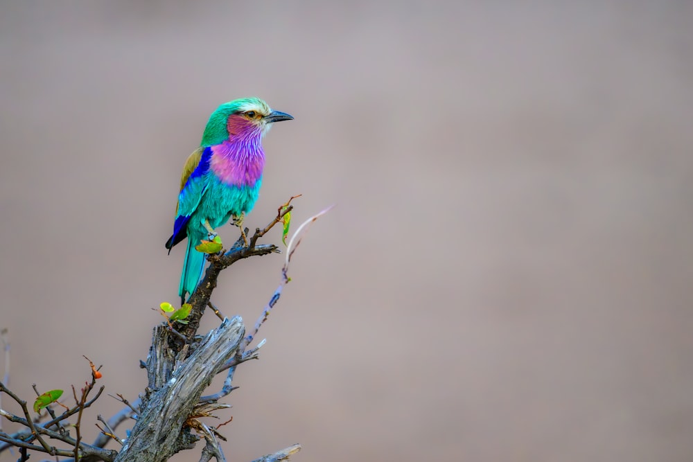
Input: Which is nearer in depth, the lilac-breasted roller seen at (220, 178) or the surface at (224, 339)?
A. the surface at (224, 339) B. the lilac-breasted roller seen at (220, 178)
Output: A
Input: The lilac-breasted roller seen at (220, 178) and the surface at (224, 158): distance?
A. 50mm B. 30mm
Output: B
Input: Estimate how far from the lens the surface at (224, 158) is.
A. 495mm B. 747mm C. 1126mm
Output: C
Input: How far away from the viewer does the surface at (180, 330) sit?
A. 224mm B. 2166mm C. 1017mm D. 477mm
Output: C
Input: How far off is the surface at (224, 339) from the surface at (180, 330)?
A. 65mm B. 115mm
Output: B
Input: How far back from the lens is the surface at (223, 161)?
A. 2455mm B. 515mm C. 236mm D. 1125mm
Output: D
